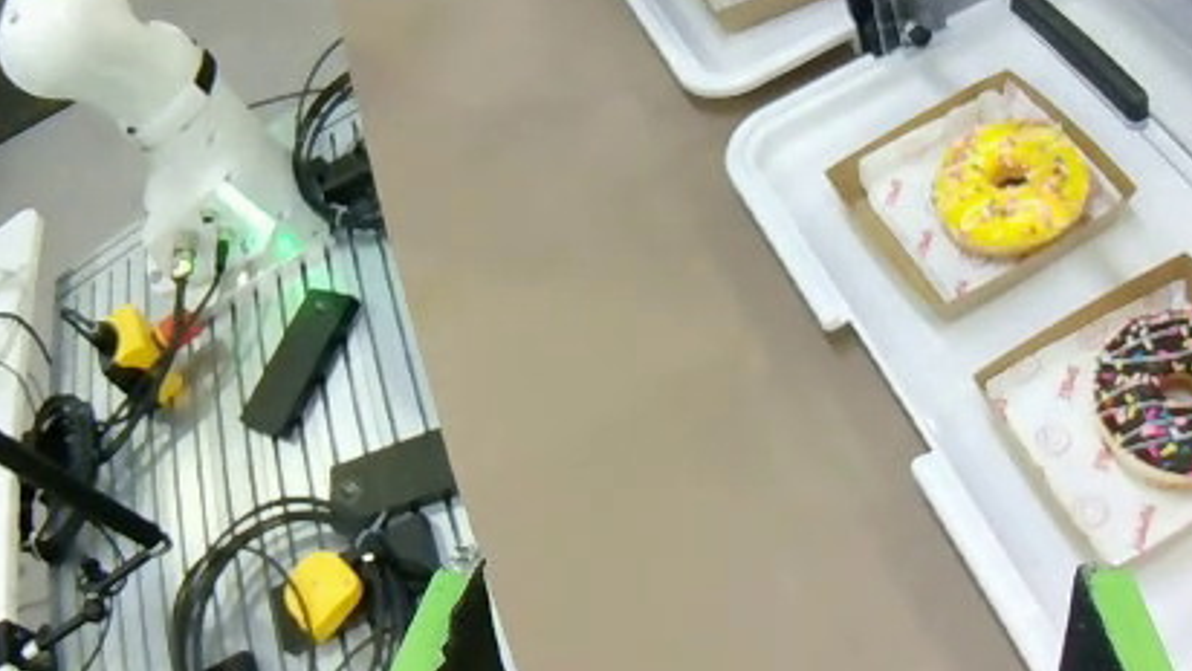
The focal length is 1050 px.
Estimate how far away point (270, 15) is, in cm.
263.2
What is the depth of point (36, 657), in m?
0.75
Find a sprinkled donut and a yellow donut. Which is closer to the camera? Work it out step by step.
Sprinkled donut: at (1181, 374), depth ≈ 49.8 cm
Yellow donut: at (1014, 177), depth ≈ 61.0 cm
Compare the depths: 49.8 < 61.0
Answer: sprinkled donut
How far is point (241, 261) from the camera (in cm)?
98.6
